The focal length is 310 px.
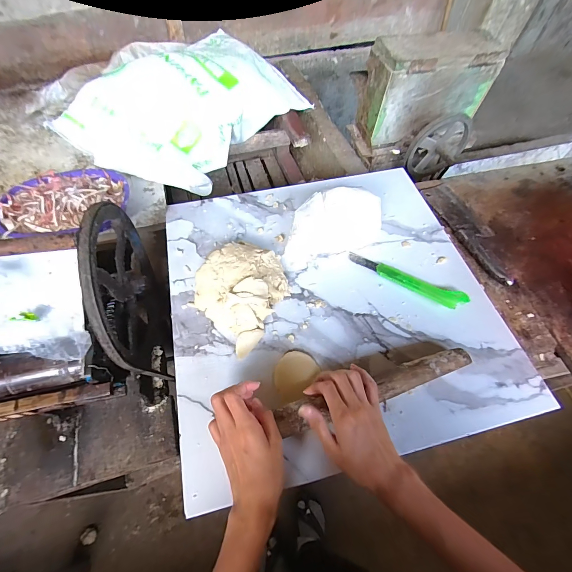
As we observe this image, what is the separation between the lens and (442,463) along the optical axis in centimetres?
117.1

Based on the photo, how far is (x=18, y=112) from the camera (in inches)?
40.16

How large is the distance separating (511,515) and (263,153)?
63.41 inches

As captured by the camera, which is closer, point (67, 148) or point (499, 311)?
point (499, 311)

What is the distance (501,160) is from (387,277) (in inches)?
70.53

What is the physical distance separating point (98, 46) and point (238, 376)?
1378 mm

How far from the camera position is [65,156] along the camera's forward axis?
0.960m

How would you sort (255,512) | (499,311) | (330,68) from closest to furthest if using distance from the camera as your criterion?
(255,512)
(499,311)
(330,68)

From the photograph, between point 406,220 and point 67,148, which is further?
point 67,148

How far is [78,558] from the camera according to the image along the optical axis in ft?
3.081

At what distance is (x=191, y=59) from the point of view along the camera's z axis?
0.867 m

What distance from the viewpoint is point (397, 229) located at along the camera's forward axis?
0.568 metres

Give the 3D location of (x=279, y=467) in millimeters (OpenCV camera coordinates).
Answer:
(-7, 192, 325)

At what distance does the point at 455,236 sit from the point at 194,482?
0.570 m

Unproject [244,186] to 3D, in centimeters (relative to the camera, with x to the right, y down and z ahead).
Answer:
(-15.7, -38.0, 117.3)

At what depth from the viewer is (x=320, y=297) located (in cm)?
49.5

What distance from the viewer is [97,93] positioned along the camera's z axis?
823 millimetres

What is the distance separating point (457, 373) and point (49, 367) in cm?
55.9

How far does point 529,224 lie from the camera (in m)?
0.586

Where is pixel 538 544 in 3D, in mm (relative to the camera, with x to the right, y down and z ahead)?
(882, 902, 1074)

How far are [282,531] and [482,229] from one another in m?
1.031

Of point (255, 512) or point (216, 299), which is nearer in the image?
point (255, 512)

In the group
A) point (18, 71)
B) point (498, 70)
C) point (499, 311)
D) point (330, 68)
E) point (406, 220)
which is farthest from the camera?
point (330, 68)
